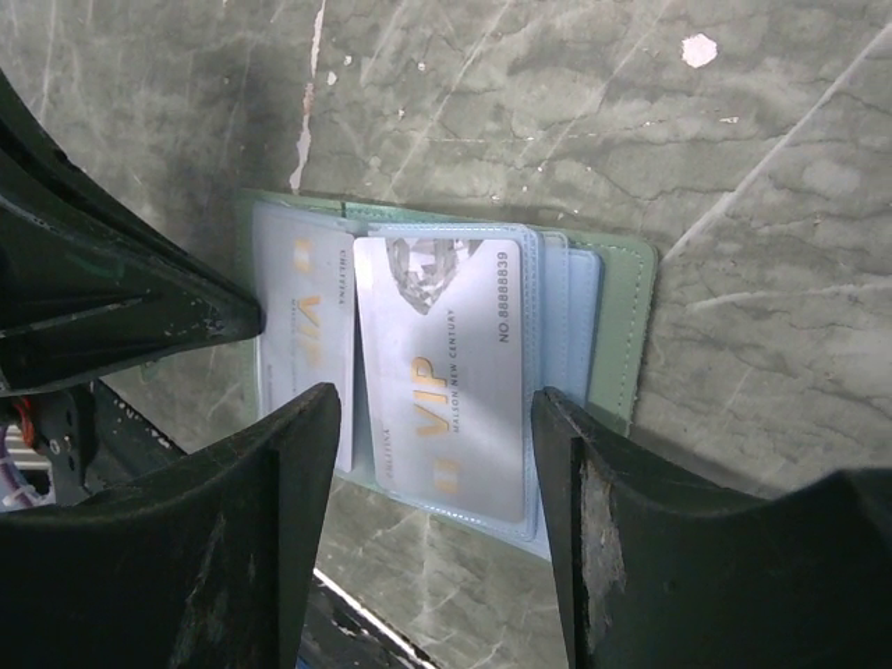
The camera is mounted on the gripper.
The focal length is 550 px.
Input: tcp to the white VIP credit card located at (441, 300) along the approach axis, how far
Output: 2.4 centimeters
